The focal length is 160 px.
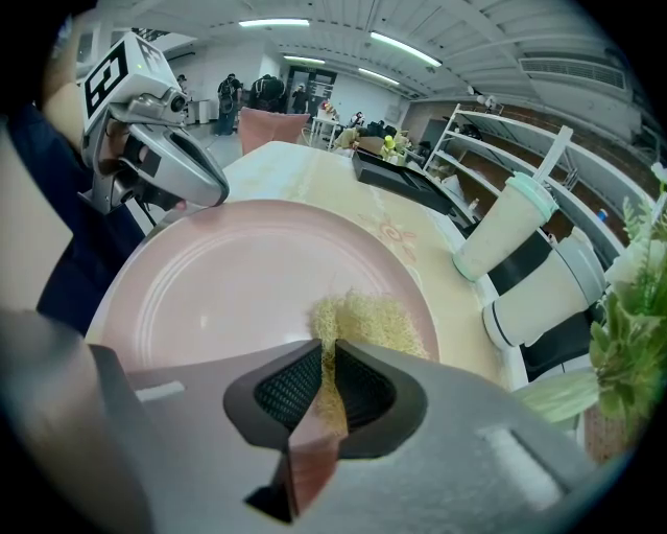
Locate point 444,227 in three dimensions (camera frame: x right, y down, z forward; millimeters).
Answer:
(281, -99, 346)

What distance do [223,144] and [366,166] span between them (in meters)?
3.71

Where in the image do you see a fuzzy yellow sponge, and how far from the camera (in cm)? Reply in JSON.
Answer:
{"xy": [371, 319], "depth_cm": 12.0}

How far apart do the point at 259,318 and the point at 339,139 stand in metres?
3.26

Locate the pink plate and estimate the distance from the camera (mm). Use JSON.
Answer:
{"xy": [230, 280], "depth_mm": 123}

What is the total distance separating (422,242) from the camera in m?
0.26

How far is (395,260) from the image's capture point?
152 mm

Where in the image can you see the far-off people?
(235,97)

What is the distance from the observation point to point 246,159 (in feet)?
0.98

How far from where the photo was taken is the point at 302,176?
0.30m

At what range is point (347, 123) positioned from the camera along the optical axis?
350.0 centimetres

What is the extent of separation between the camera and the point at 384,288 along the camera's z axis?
0.15 metres

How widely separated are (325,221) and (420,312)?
0.13m

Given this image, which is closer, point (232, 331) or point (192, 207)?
point (232, 331)

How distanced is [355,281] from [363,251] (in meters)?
0.04

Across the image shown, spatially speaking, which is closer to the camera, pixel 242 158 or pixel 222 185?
pixel 222 185

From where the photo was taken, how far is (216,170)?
0.12 meters

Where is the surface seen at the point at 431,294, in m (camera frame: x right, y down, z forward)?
(0.129, 0.036, 0.188)

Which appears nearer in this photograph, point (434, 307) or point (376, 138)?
point (434, 307)

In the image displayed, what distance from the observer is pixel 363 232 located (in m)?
0.17
